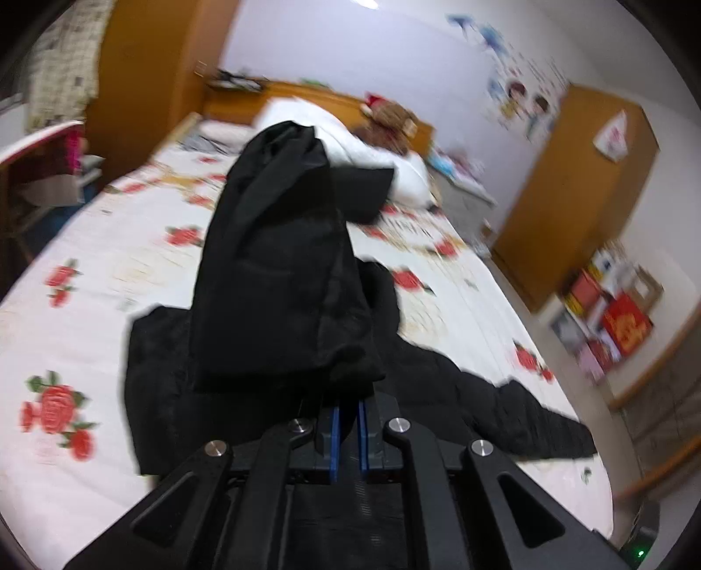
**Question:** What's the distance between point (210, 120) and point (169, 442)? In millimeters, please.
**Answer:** 1458 mm.

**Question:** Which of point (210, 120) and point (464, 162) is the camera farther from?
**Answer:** Point (464, 162).

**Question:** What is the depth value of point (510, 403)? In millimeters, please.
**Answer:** 374 mm.

